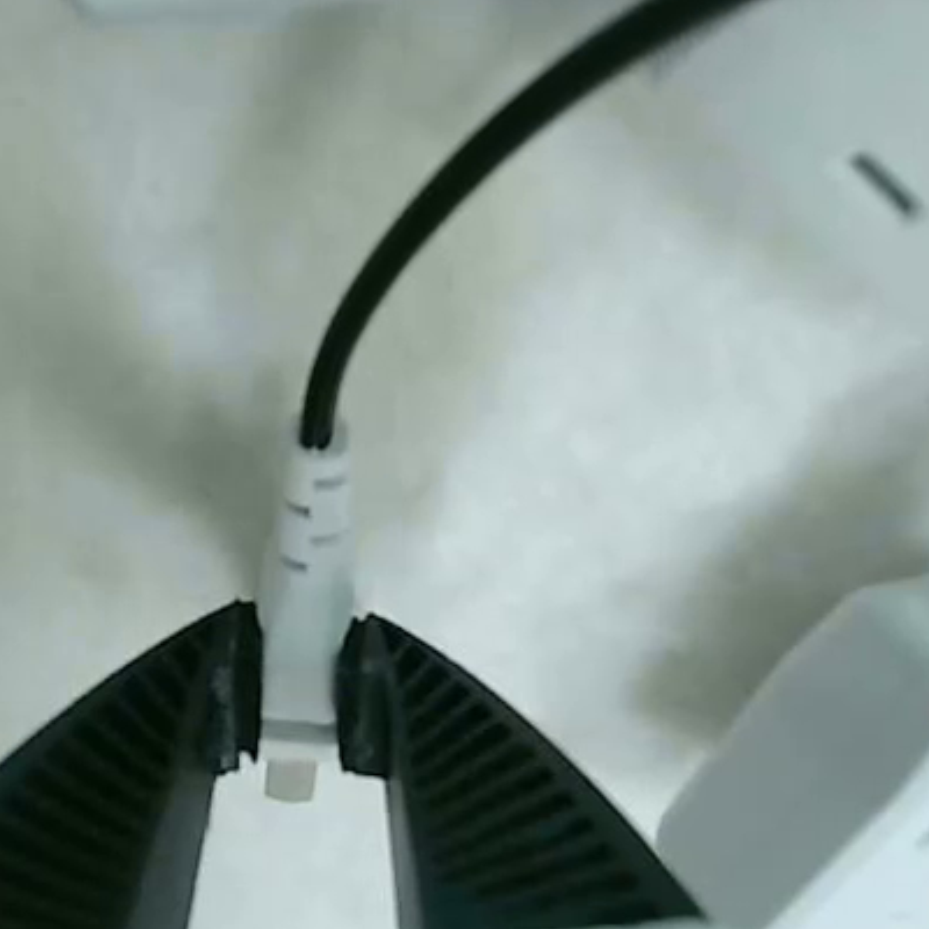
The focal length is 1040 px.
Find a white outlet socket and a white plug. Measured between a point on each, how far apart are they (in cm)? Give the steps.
White outlet socket: pixel (897, 91), depth ≈ 7.2 cm
White plug: pixel (310, 563), depth ≈ 11.5 cm
Gap across the image ≈ 5.4 cm
Depth gap = 11.5 − 7.2 = 4.3 cm
Distance = √(gap across the image² + depth gap²) = √(5.4² + 4.3²) = 6.9 cm
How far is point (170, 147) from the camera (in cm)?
9.8
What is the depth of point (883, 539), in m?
0.120
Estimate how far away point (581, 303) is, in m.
0.105
